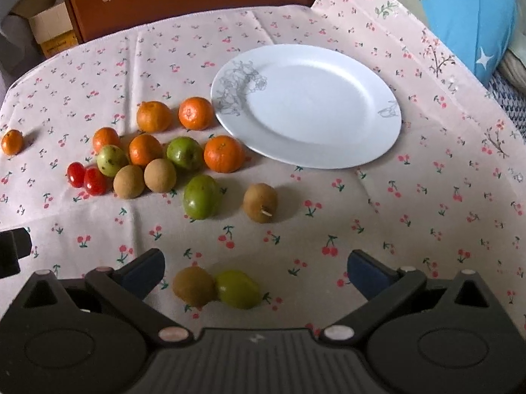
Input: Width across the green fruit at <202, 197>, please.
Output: About 0.029 m.
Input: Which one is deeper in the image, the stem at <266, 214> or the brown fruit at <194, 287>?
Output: The stem.
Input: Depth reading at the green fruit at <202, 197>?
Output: About 0.205 m.
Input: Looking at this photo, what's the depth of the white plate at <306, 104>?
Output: About 0.289 m.
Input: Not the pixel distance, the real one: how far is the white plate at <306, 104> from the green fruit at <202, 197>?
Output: About 0.158 m.
